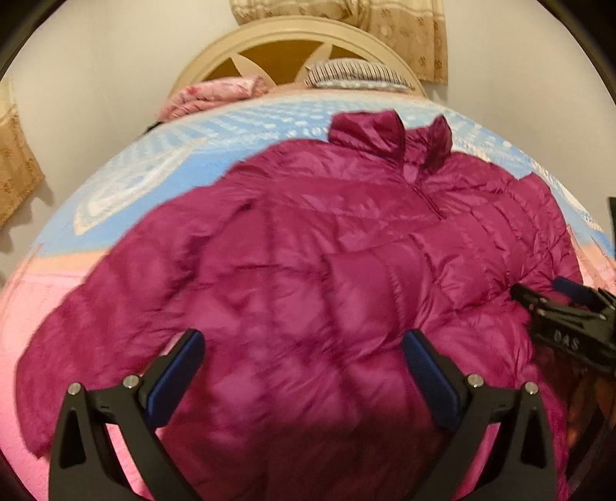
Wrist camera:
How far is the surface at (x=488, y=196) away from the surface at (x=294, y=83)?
148.2 centimeters

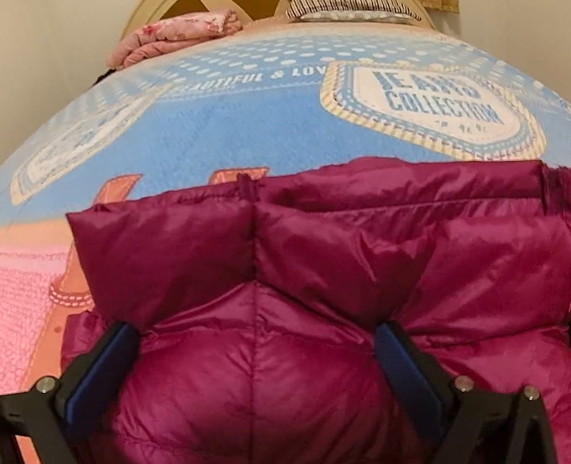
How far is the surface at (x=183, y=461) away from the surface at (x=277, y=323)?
5.9 centimeters

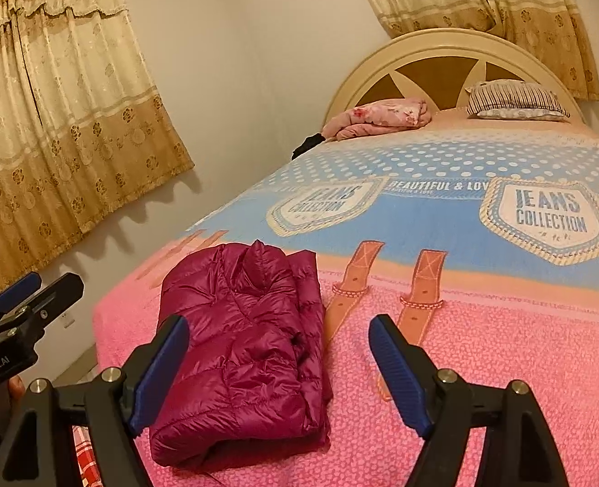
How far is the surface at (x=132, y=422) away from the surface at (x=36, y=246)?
161.3 centimeters

